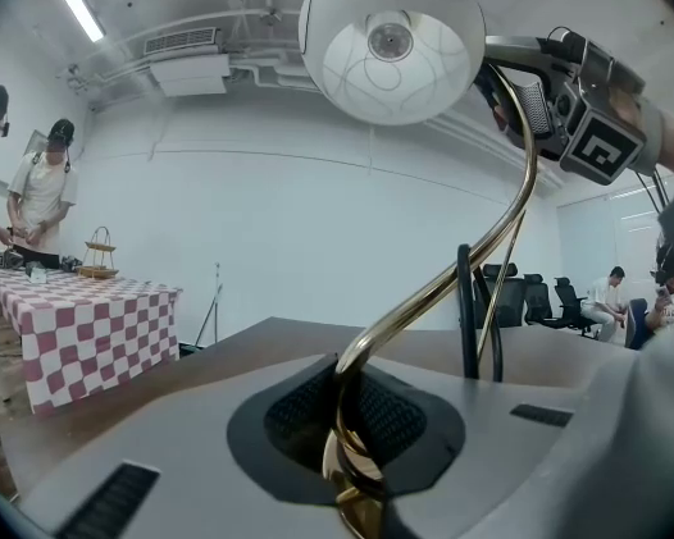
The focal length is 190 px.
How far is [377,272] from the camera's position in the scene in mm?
1971

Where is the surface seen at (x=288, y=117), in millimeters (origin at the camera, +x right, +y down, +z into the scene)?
(-563, -1713, 1781)

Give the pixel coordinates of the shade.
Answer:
(394, 40)

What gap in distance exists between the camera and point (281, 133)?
1.77 m

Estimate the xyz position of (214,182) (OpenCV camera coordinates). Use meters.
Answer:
(-1.261, -0.867, 1.679)

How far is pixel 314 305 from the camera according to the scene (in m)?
1.87

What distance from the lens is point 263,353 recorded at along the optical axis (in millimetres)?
446

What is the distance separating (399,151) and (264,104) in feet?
5.61

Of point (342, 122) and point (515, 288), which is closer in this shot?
point (515, 288)

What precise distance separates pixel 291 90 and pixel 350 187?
1.50 metres

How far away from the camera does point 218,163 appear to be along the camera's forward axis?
5.499ft

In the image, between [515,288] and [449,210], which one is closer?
[515,288]

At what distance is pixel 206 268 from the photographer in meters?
1.70

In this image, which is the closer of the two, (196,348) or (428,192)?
(196,348)

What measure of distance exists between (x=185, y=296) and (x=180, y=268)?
0.28m

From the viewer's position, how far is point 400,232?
200.8 centimetres

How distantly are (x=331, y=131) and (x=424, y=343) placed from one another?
2.24 meters

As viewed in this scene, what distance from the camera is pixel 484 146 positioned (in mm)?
1854
